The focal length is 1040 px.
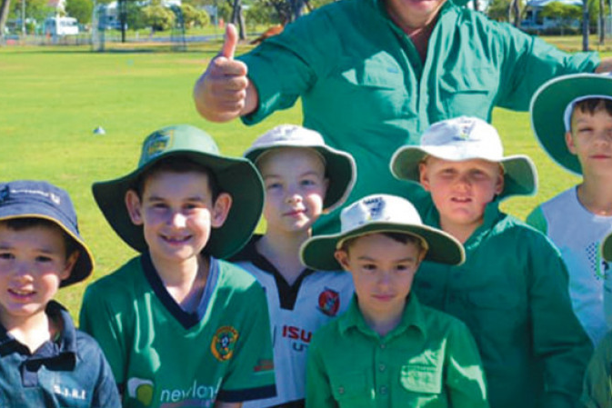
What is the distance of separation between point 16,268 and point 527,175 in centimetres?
180

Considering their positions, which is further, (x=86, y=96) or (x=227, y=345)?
(x=86, y=96)

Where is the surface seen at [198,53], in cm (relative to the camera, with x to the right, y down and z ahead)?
(-656, -924, 6376)

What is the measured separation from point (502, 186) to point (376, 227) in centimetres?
67

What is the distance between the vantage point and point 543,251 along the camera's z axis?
11.7ft

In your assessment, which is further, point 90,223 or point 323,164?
point 90,223

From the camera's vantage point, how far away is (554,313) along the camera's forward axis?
3.53m

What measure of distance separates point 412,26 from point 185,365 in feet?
5.79

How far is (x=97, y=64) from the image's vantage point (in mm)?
48398

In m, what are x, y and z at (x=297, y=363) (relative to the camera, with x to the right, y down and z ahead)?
(-0.03, 0.56, 3.70)

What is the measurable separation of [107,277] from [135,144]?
13.9 m

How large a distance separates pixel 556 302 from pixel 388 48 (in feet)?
4.22

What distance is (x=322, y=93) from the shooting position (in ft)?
14.0

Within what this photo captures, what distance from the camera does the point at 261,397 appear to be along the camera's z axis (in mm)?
3421

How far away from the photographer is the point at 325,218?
398 cm

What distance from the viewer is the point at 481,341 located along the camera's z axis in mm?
3576

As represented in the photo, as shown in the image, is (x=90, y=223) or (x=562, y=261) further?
(x=90, y=223)

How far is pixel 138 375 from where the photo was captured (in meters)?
3.25

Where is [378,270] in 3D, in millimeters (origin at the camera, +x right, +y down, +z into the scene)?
(235, 214, 3345)

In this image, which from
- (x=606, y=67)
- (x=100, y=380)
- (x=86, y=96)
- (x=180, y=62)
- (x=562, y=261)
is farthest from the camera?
(x=180, y=62)

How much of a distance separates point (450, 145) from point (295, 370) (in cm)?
96

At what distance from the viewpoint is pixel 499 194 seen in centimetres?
375

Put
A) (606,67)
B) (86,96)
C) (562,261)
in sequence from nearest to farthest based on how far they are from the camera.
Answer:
1. (562,261)
2. (606,67)
3. (86,96)
